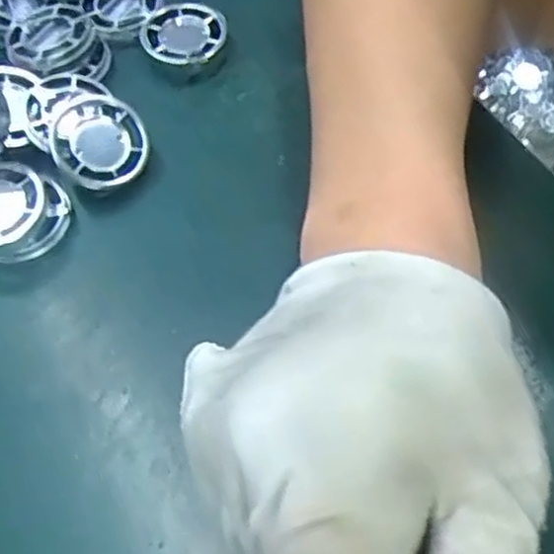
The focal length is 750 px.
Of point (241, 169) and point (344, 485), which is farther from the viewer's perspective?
point (241, 169)

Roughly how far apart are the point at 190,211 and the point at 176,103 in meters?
0.05

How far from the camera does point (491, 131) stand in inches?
11.93

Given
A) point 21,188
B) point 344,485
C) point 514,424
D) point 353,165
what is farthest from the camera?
point 21,188

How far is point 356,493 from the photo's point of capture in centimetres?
15.3

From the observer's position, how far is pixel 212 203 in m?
0.32

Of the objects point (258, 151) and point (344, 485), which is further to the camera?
point (258, 151)

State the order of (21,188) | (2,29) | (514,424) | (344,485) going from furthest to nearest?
1. (2,29)
2. (21,188)
3. (514,424)
4. (344,485)

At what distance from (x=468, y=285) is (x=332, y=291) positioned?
0.04 metres

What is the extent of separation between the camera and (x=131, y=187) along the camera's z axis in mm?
308

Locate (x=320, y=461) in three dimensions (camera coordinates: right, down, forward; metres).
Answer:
(0.009, 0.038, 0.157)

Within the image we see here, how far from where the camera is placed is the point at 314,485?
0.511ft

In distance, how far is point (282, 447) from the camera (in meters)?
0.16

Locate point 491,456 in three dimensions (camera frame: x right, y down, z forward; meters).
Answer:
(0.048, 0.040, 0.169)

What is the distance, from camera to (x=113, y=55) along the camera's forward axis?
342 mm

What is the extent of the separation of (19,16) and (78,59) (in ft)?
0.16

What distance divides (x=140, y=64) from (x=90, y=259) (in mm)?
96

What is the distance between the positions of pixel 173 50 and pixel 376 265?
185mm

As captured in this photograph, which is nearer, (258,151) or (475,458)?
(475,458)

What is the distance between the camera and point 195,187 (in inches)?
12.41

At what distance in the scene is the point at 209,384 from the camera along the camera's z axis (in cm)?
20.1

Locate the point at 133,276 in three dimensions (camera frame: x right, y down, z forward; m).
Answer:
(-0.061, -0.001, 0.321)

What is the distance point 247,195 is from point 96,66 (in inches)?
3.63
